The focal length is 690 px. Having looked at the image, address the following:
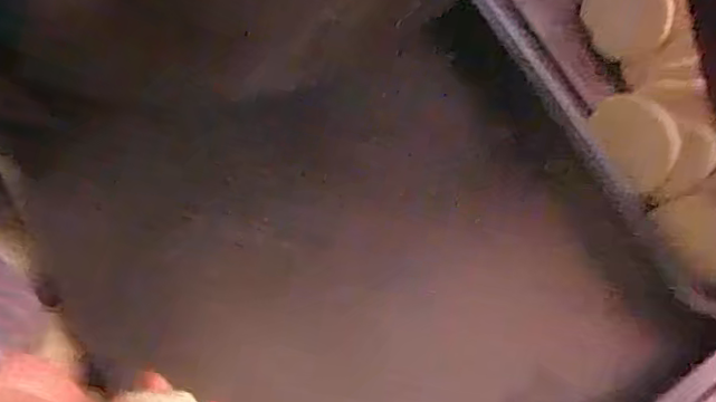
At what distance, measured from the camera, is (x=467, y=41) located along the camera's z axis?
0.496 m

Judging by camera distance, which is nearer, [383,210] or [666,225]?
[666,225]

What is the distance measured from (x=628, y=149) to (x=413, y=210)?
0.528ft

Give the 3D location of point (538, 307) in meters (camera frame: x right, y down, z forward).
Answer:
(0.128, 0.075, 0.475)

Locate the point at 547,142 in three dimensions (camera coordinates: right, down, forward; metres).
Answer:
(0.139, -0.043, 0.492)

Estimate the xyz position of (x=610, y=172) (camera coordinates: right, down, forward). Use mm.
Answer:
(181, -21, 481)

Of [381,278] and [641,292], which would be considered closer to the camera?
[641,292]

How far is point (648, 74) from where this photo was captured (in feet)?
1.605

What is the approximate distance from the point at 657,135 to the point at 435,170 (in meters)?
0.159

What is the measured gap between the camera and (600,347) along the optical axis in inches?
17.83

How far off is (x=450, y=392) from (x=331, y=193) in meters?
0.166

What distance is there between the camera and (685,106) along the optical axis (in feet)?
1.521

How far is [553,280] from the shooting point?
476 mm

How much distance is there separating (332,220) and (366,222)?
0.084 feet

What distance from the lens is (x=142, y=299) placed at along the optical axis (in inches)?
19.42

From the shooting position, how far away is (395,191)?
50.5 centimetres

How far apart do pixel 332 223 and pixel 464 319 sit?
11.9 cm

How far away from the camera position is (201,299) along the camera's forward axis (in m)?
0.501

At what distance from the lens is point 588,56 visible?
0.525m

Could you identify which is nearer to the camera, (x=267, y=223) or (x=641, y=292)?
(x=641, y=292)

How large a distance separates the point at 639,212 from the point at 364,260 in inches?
7.76
